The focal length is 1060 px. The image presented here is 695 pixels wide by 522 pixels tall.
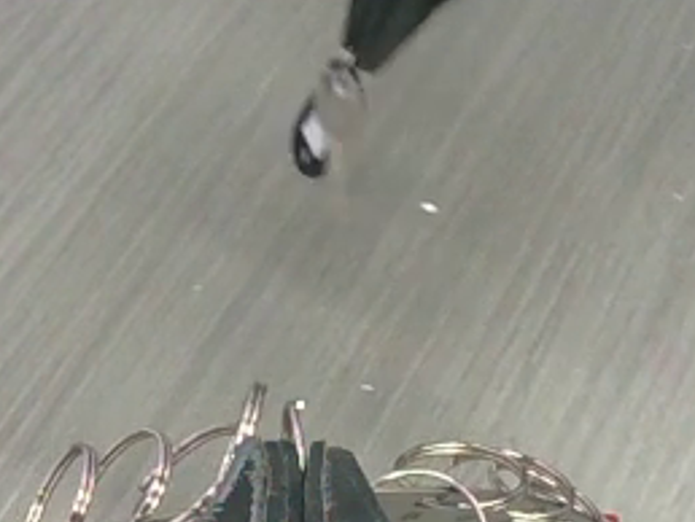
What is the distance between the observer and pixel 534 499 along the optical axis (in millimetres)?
352

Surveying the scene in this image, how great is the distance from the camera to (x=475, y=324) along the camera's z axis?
0.392 m

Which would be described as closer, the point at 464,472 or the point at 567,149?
the point at 464,472

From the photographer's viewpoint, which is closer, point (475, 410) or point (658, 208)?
point (475, 410)

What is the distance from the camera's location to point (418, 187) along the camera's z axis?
0.423 meters

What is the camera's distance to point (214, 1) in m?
0.477

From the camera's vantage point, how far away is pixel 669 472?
1.182 ft

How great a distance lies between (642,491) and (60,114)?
278 millimetres

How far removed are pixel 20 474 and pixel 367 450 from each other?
4.90 inches

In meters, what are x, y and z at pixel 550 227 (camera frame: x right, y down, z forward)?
(0.078, -0.012, 0.411)

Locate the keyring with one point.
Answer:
[136, 491]

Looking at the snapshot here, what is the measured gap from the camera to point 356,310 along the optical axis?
39.7 cm

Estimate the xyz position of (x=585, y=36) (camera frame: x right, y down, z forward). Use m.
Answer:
(0.100, -0.094, 0.456)

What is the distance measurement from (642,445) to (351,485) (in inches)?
10.56

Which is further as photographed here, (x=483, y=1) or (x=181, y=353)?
(x=483, y=1)

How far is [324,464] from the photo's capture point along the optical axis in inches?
5.11

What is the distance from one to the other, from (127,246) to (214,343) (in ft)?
0.185

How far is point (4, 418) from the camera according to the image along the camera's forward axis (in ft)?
1.256
